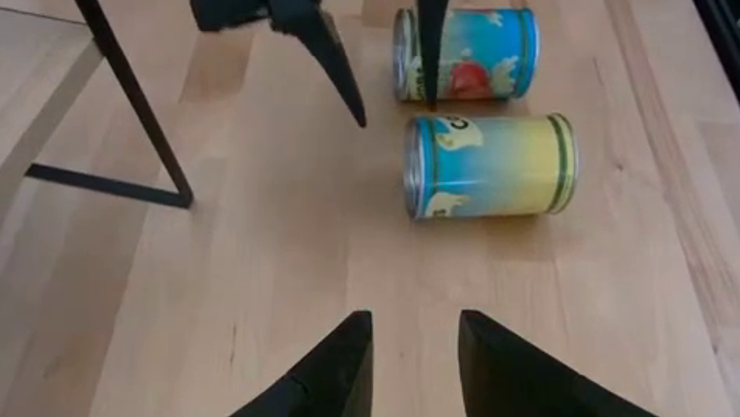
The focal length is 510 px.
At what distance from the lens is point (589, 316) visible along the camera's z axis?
323 millimetres

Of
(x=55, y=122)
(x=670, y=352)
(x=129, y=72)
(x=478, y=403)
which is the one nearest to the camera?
(x=478, y=403)

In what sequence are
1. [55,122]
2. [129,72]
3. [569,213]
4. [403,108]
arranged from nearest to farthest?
[55,122] → [129,72] → [569,213] → [403,108]

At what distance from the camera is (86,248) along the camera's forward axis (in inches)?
13.00

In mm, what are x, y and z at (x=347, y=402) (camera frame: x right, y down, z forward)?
(-3, 26, 65)

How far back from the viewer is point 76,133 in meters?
0.384

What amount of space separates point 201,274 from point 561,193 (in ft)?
0.781

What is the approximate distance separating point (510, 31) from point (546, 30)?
0.125 metres

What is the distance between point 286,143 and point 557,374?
337 millimetres

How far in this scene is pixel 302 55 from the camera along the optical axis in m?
0.444

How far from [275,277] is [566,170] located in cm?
19.7

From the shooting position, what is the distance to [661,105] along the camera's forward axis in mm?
433

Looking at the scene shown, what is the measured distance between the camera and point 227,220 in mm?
348

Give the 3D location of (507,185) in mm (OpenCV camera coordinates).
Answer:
(86, -14, 316)

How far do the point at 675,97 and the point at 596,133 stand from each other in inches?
3.60

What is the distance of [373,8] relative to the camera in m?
0.484

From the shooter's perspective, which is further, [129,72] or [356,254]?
[356,254]

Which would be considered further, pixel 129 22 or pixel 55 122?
pixel 129 22

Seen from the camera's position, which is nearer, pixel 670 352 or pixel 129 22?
pixel 670 352

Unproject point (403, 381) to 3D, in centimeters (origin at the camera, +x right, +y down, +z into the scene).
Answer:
(2.0, 10.3, 29.3)

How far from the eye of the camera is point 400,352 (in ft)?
0.993

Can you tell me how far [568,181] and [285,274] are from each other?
190 mm

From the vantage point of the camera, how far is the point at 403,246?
345mm
